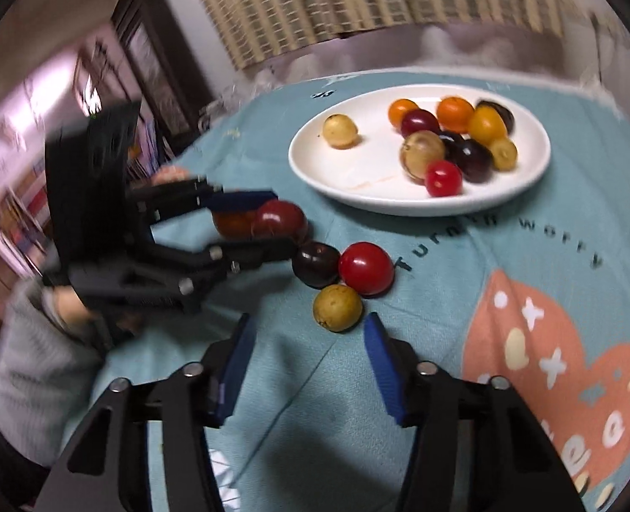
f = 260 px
**Find the depth of the point at (x=291, y=439). Answer in a sentence.**
Along the camera's viewing axis, the point at (x=291, y=439) is 10.5cm out.

**Point to a cherry tomato.**
(x=366, y=268)

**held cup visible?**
Nope

